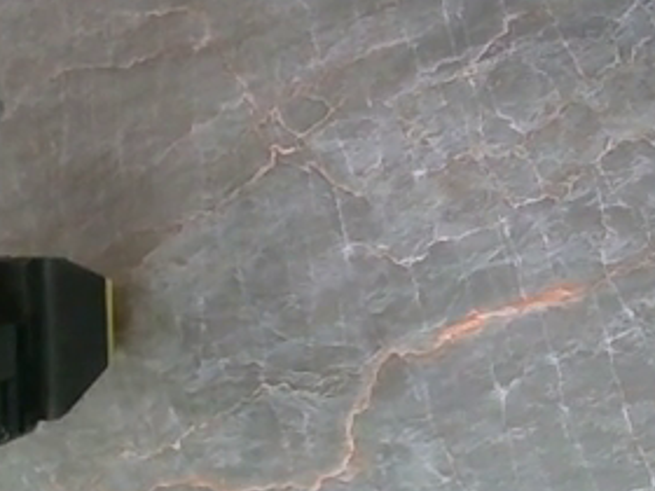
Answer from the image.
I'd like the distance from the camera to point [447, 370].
It's about 30.9 cm away.

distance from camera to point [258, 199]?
36.4 cm from the camera.

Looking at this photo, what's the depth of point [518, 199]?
The camera is 30.0 cm from point [518, 199].

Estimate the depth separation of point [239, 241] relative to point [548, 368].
That's about 8.0 cm.

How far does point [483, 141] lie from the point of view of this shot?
The camera is 31.0 cm from point [483, 141].

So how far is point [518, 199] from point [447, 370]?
Best guess: 6.2 cm.

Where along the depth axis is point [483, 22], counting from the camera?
That's 31.5 cm.

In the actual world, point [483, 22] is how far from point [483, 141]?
Roughly 4.3 cm.

